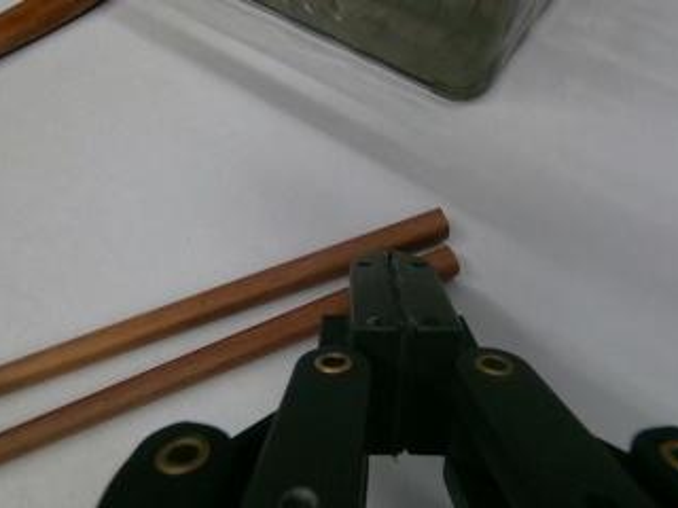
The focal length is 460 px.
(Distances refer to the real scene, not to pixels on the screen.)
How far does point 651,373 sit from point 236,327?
3.81 inches

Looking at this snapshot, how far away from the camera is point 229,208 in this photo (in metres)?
0.128

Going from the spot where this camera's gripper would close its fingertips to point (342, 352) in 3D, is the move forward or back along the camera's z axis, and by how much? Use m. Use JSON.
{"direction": "back", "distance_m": 0.042}

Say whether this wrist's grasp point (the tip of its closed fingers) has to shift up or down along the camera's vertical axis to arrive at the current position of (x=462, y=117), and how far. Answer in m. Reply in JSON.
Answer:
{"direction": "up", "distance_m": 0.047}

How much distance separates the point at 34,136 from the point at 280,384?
111 millimetres

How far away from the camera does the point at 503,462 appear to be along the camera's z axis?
0.172 feet

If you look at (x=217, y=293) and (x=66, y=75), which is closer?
(x=217, y=293)

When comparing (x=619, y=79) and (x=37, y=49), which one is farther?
(x=37, y=49)

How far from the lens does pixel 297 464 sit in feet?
0.164

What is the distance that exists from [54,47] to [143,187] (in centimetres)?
7.2

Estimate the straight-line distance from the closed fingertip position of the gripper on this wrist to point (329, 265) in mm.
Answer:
14

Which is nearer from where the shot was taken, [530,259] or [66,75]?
[530,259]

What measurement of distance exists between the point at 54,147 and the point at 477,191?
127 millimetres

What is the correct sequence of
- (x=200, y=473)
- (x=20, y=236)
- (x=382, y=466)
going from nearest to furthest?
1. (x=200, y=473)
2. (x=382, y=466)
3. (x=20, y=236)

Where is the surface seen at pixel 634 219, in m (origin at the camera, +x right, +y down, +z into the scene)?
(0.075, -0.009, 0.116)

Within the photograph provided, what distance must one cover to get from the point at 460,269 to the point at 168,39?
12.4 cm

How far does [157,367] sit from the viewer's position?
0.111 metres

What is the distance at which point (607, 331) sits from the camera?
0.105 meters

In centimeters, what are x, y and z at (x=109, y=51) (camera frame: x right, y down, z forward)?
(-7.8, -6.9, 15.6)

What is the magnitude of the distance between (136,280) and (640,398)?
0.406 feet

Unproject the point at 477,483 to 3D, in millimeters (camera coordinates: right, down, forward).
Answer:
(19, 31, 62)

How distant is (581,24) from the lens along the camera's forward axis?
0.475ft

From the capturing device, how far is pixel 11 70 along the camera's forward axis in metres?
0.156

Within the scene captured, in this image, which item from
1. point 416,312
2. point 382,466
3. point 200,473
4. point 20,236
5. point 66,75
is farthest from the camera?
point 66,75

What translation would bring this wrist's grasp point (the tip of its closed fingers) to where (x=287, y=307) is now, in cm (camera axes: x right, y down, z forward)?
(-2.3, 0.7, 0.6)

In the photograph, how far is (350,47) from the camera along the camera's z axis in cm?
14.5

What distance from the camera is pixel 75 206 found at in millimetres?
132
